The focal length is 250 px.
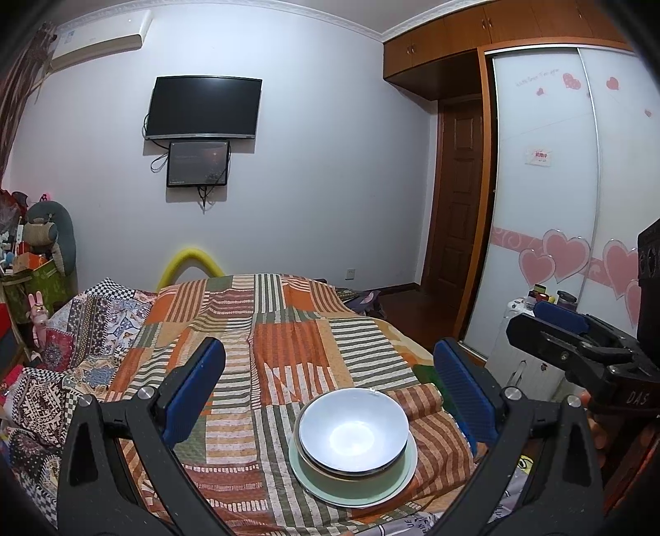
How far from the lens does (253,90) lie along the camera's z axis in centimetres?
130.0

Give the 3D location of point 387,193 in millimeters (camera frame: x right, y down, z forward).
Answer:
(498, -638, 2118)

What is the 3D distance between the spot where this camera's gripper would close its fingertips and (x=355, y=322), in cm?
56.6

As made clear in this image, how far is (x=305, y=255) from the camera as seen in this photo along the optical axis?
191.2 cm

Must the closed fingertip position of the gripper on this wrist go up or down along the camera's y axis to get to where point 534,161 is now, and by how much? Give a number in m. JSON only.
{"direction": "up", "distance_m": 0.581}

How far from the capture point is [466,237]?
1.98 metres

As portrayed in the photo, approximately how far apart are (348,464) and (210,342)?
26.7 centimetres

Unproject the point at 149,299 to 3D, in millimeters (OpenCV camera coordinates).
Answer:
(-759, 137, 862)

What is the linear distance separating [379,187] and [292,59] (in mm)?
1276

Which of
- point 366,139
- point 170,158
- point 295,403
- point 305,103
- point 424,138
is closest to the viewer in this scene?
point 295,403

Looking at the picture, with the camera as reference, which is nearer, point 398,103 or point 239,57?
point 239,57

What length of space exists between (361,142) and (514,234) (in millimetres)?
1341

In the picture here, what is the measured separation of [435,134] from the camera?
2.13 m

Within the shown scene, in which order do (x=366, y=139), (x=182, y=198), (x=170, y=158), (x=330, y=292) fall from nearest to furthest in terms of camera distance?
1. (x=330, y=292)
2. (x=170, y=158)
3. (x=182, y=198)
4. (x=366, y=139)

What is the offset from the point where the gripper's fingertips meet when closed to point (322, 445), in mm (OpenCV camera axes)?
(-11, 207, 150)

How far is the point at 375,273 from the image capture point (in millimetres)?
2312

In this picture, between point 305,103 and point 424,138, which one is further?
point 424,138

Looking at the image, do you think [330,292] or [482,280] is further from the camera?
[482,280]

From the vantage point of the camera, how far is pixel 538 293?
0.72 m

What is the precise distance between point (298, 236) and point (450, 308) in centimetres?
155.2

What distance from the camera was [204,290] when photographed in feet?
2.86

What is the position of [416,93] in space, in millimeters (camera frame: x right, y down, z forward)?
(836, -1682, 1950)

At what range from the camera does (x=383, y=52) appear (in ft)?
5.43

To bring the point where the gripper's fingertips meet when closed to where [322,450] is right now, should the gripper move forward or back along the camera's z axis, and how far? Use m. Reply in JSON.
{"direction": "forward", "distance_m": 0.136}

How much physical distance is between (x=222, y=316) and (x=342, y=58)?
80.38 inches

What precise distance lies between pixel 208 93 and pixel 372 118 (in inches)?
50.75

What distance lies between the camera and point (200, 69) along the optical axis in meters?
1.12
